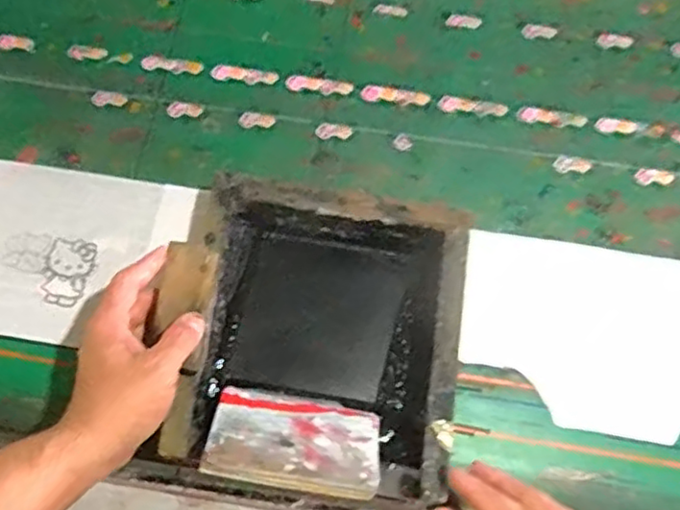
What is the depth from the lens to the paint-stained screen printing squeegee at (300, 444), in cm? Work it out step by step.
Edge pixels: (209, 429), (380, 460)
True span across the line of sight: about 13.2 cm
Apparent span = sqrt((380 - 209)^2 + (460 - 429)^2) = 174 px
Focal length: about 670 px
Depth = focal length * true span / apparent span = 670 * 13.2 / 174 = 50.8 cm
